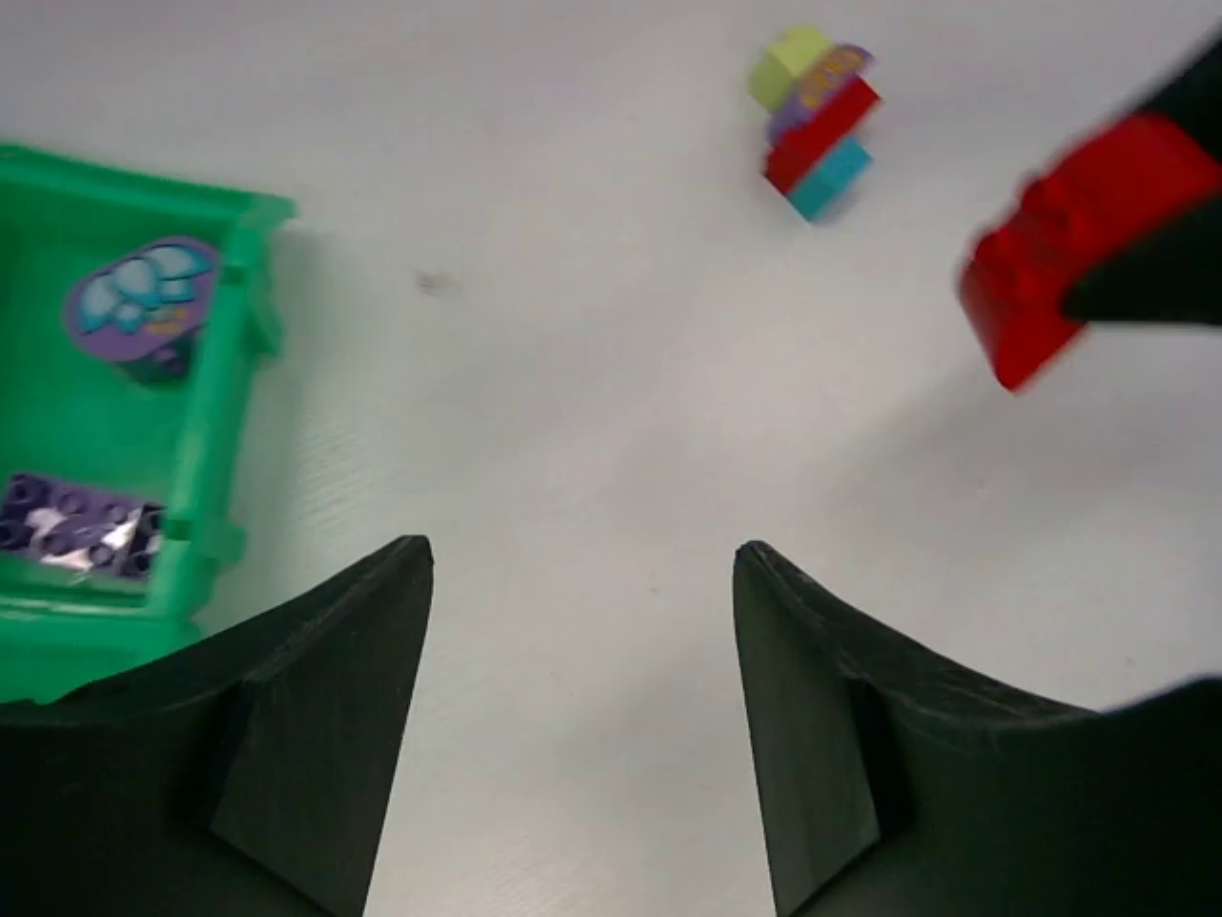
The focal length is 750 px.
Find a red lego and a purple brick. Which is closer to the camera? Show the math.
Red lego: pixel (1135, 176), depth ≈ 15.9 cm
Purple brick: pixel (62, 524), depth ≈ 27.7 cm
Compare the depths: 15.9 < 27.7
Closer to the camera: red lego
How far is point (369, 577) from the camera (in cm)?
11.8
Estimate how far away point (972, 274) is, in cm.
19.0
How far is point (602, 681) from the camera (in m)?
0.338
